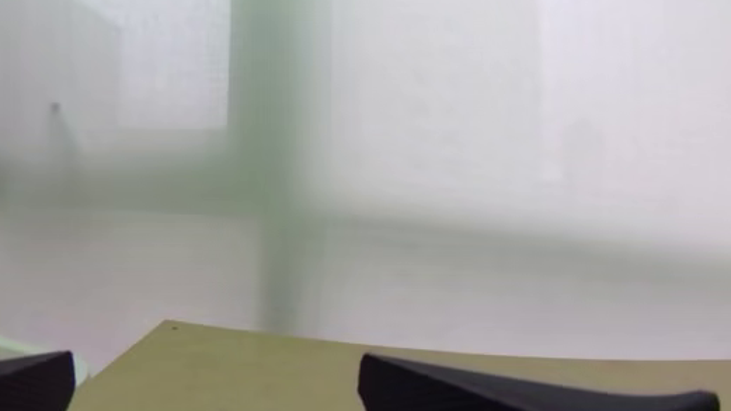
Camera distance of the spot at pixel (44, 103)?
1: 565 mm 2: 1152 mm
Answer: 1
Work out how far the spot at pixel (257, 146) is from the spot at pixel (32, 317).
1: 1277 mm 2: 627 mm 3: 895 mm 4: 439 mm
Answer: 4
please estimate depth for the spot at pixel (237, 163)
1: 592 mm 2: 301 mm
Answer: 1
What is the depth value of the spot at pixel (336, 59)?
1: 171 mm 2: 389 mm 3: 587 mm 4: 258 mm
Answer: 3
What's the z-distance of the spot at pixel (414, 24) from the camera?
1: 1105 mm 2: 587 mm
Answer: 2
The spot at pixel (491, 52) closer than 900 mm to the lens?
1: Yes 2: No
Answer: 1
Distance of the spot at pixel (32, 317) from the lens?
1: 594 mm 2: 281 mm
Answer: 1
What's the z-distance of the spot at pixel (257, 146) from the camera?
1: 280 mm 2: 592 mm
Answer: 2
